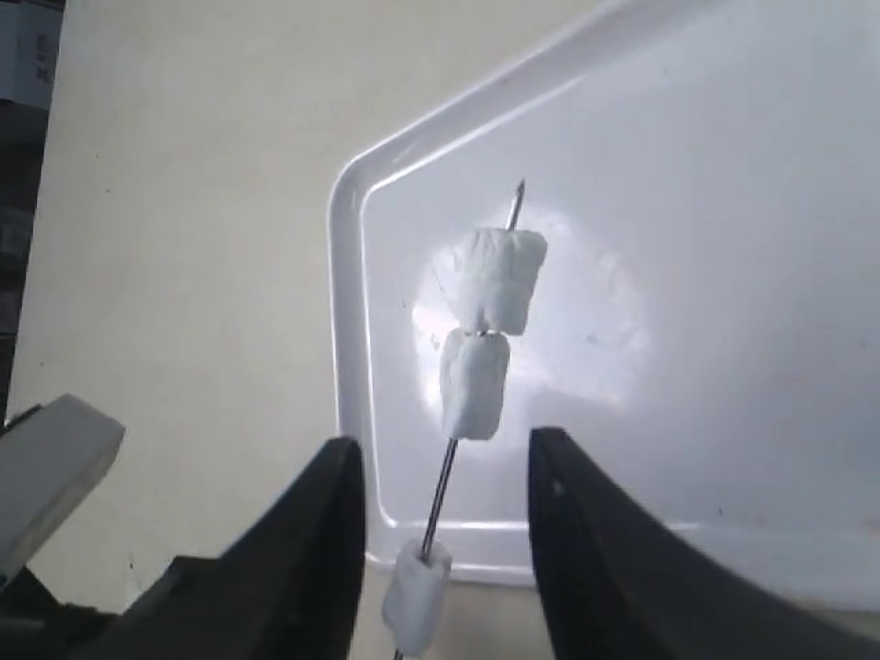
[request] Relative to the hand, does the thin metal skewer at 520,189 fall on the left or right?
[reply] Right.
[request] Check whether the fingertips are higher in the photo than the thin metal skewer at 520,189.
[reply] No.
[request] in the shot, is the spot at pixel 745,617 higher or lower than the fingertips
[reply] Lower.
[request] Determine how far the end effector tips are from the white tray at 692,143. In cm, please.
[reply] ~16.1 cm.
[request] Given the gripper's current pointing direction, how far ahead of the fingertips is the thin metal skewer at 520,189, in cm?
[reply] ~17.2 cm.
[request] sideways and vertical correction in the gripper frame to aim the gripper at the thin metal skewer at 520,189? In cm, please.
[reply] Right 3.4 cm, up 2.1 cm.
